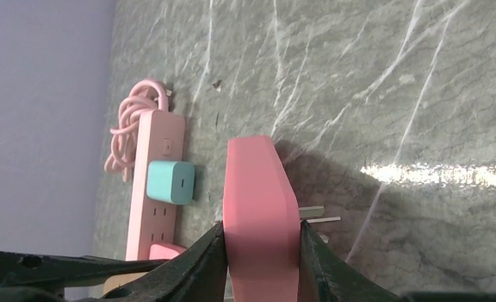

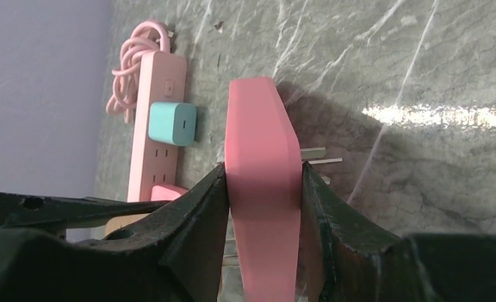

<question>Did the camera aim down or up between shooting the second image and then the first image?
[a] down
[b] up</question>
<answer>b</answer>
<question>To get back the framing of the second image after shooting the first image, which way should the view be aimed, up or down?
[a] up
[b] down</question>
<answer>b</answer>
